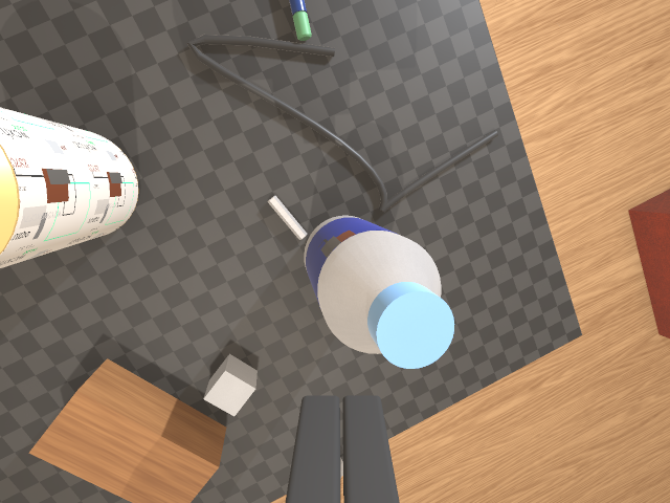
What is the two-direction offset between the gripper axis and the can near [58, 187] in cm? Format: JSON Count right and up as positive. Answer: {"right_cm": -11.2, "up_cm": 5.7}
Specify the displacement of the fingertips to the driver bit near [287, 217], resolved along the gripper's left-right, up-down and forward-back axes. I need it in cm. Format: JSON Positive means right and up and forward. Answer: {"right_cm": -3.6, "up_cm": 3.2, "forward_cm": 17.1}
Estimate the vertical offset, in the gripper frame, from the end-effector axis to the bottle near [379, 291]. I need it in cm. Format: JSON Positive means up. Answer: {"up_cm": 1.7}
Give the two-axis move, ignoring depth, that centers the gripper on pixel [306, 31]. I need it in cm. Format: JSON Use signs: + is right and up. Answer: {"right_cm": -2.1, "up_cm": 14.7}
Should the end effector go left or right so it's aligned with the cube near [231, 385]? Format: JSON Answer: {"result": "left"}
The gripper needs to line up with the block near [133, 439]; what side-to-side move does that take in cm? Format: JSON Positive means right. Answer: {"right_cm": -12.7}
